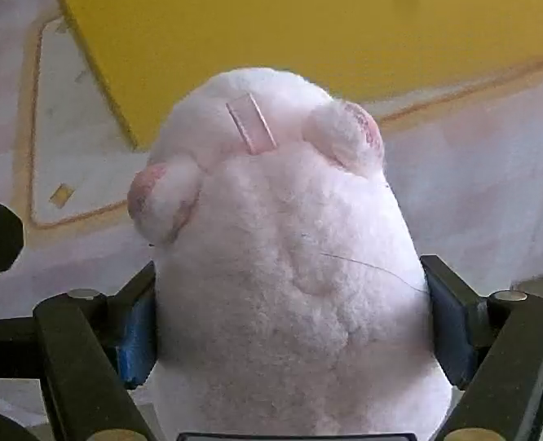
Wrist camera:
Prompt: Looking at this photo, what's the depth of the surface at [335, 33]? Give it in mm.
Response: 260 mm

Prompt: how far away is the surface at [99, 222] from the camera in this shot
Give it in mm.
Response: 287 mm

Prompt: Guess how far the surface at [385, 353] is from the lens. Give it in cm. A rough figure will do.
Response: 10 cm

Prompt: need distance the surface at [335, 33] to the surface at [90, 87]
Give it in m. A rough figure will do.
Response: 0.16 m

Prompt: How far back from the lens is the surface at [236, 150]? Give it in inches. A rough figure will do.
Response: 4 in

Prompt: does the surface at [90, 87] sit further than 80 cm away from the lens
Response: no

